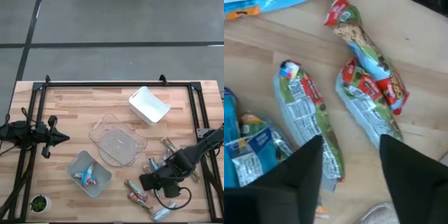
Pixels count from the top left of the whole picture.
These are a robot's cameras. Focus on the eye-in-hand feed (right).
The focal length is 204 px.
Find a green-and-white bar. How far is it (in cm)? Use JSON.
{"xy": [308, 107], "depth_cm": 19.2}
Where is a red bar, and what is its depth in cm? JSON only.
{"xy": [374, 94], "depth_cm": 20.5}
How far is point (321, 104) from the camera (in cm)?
19.7
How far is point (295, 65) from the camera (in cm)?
17.7
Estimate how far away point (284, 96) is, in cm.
18.7
